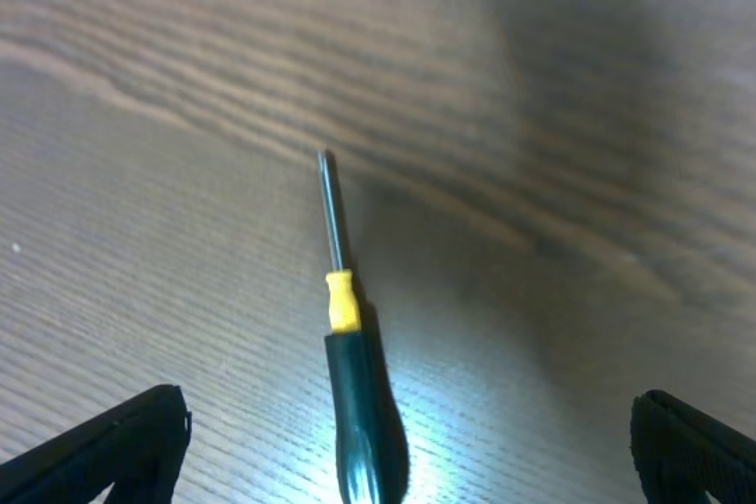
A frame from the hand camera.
* **the black-handled screwdriver @ 361,464 ahead of fingertips along the gripper's pointing direction (meters):** 0.04
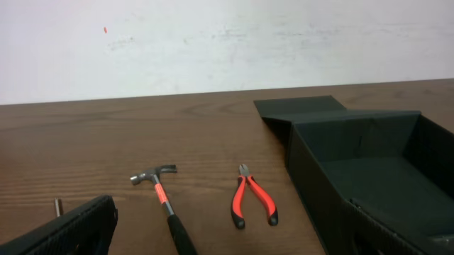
* **the hammer @ 150,174 ahead of fingertips along the gripper's pointing direction (meters):** 0.21
